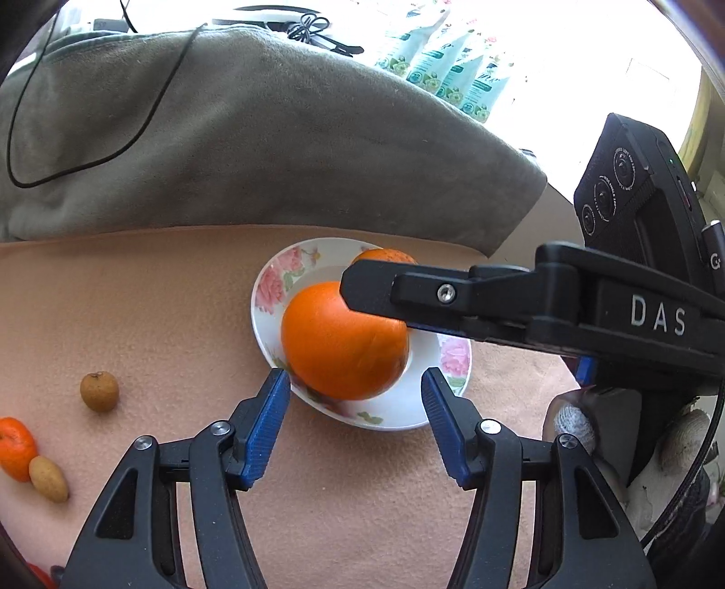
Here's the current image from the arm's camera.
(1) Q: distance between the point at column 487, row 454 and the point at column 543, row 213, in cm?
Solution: 52.2
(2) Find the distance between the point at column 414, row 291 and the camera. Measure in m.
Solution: 0.077
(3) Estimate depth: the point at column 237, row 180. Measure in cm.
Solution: 19.7
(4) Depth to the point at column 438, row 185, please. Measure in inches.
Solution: 11.6
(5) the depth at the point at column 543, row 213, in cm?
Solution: 42.5
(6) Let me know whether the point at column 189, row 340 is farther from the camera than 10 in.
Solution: no
